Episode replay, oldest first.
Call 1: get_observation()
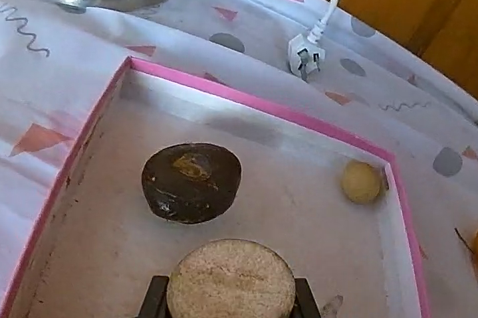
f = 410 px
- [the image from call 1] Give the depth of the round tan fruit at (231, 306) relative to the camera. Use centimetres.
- 9.9 cm.
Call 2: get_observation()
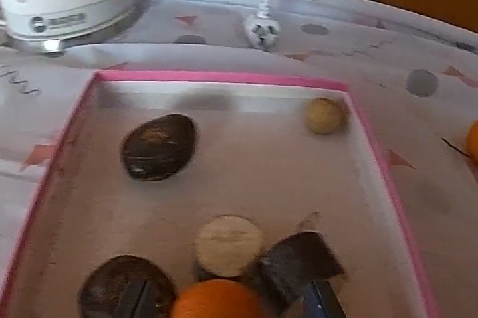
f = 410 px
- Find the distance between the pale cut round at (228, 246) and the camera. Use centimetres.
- 18.2 cm.
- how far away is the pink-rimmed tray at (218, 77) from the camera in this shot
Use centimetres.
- 28.3 cm.
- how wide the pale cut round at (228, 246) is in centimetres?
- 3.2 cm.
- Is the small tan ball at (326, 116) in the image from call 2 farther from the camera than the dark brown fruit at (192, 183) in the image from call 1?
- Yes.
